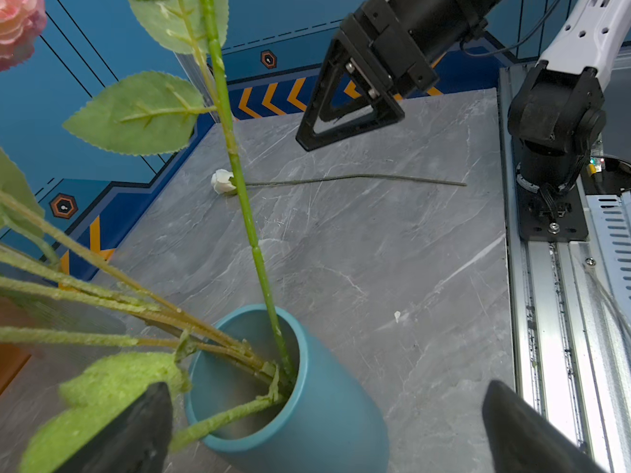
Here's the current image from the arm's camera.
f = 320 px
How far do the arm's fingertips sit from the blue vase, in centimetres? 11
